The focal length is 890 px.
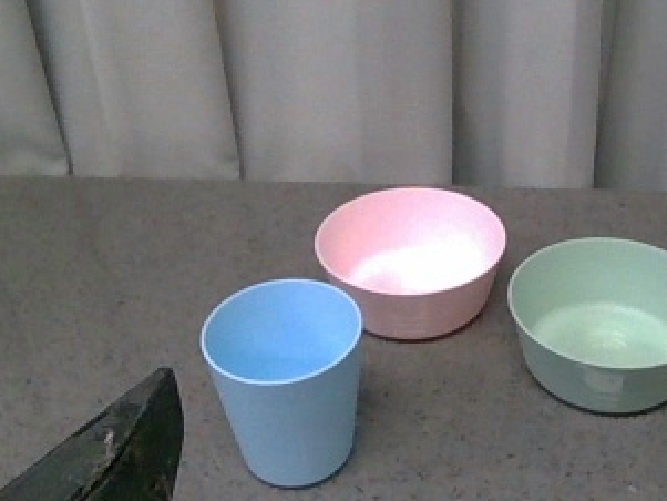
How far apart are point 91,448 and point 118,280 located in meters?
0.550

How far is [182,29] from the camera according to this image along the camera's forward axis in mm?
651

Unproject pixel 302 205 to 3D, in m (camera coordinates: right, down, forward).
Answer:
(-0.022, -0.036, 0.690)

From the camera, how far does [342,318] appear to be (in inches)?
17.83

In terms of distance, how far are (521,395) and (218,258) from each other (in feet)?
0.807

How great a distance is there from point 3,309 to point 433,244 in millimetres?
285

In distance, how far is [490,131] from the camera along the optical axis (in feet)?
2.286

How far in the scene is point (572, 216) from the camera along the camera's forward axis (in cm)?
65.0

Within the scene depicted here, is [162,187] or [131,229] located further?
[162,187]

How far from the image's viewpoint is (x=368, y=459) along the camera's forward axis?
46.9 centimetres

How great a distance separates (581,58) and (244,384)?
0.370m

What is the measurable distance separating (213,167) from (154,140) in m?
0.051

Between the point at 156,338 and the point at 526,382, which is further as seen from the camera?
the point at 156,338

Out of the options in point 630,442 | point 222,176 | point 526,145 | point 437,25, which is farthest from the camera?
point 222,176

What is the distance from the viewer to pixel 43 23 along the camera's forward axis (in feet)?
2.261

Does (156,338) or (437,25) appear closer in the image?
(156,338)

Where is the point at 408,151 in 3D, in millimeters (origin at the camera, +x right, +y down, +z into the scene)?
(60, -78, 693)

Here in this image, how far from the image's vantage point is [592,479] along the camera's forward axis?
1.451 ft

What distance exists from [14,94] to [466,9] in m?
0.353

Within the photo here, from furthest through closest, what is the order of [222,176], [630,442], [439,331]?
[222,176] → [439,331] → [630,442]

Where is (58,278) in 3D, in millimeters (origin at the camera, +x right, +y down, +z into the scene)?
(-185, 18, 633)

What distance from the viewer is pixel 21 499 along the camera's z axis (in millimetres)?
82

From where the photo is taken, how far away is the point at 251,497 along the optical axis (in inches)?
18.00
